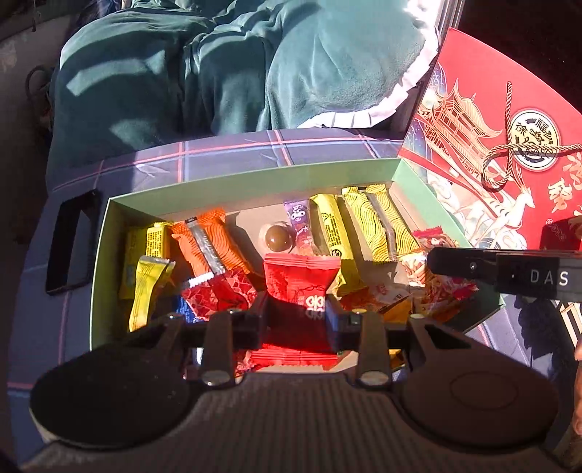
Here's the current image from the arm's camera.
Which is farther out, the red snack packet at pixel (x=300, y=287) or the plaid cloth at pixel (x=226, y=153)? the plaid cloth
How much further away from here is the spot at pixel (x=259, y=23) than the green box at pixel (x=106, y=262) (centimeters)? 24.9 cm
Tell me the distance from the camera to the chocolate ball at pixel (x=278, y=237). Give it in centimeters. 29.3 cm
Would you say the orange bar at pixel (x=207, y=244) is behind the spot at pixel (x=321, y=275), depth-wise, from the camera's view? yes
